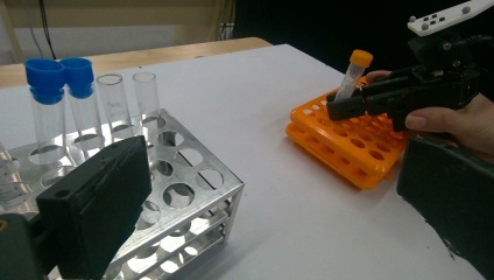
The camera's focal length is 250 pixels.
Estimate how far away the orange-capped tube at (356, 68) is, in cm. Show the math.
Real size ~ 5.2 cm
Edges: (345, 97), (363, 52)
Size in pixels = sqrt((363 - 345)**2 + (97 - 52)**2) = 48 px
Depth = focal length * real size / size in pixels = 250 * 5.2 / 48 = 27.1 cm
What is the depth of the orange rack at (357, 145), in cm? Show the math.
Real size ~ 12.2 cm
Edges: (305, 104), (391, 165)
Size in pixels = sqrt((391 - 305)**2 + (165 - 104)**2) = 105 px
Depth = focal length * real size / size in pixels = 250 * 12.2 / 105 = 29.0 cm
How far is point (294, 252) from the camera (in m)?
0.219
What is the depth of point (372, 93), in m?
0.301
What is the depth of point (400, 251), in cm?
24.3
